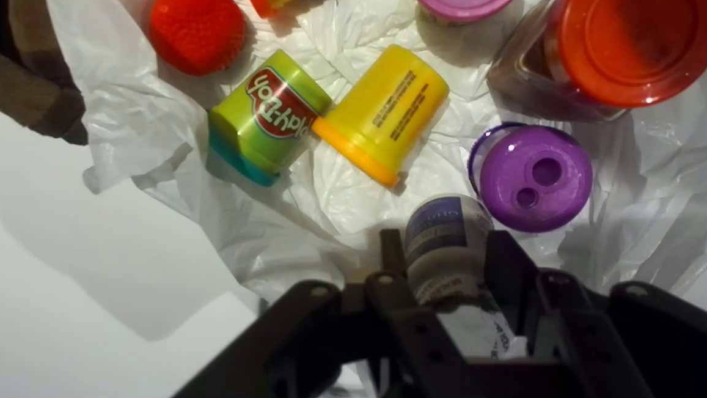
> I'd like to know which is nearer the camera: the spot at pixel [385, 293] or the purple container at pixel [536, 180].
spot at pixel [385, 293]
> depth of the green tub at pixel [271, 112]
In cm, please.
21.1
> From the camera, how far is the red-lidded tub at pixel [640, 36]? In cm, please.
12.3
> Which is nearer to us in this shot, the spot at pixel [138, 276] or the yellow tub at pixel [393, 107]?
yellow tub at pixel [393, 107]
